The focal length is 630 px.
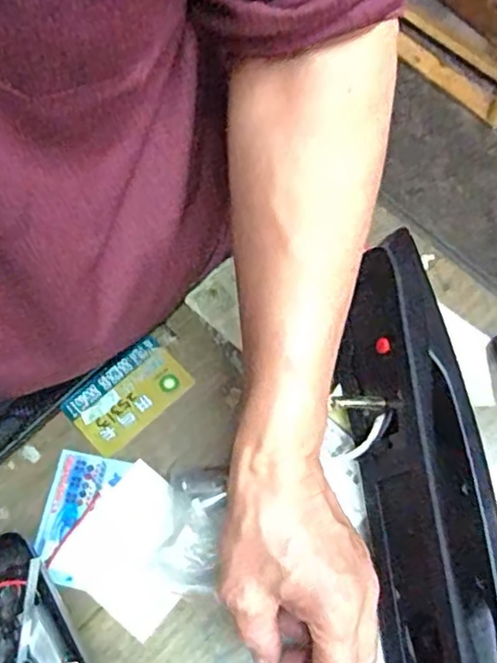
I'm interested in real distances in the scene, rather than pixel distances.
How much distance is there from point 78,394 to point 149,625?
6.64 inches

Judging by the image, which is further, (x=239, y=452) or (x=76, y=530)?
(x=76, y=530)

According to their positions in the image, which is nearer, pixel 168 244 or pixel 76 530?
pixel 168 244

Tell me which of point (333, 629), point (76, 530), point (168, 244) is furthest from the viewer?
point (76, 530)

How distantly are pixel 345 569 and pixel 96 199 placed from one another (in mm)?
217

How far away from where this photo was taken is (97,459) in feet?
1.424

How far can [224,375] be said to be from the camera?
0.458 metres

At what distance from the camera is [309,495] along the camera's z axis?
319 millimetres

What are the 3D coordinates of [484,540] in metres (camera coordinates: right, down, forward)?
(0.140, 0.125, 0.360)

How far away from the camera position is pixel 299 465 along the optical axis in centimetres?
31.9

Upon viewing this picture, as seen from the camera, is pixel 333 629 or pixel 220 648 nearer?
pixel 333 629

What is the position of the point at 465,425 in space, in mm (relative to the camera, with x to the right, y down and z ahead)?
(135, 60, 388)

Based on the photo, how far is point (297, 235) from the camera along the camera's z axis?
30.6cm

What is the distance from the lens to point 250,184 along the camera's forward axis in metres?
0.321

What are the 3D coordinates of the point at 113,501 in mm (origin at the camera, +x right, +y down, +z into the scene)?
(-93, 118, 422)

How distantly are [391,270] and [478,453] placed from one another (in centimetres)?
12.5

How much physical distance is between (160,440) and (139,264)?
138 millimetres

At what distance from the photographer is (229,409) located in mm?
447

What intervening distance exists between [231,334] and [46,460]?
160 mm

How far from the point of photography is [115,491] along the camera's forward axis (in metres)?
0.424

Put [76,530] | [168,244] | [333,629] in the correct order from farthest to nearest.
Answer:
[76,530]
[168,244]
[333,629]

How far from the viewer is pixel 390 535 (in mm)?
374
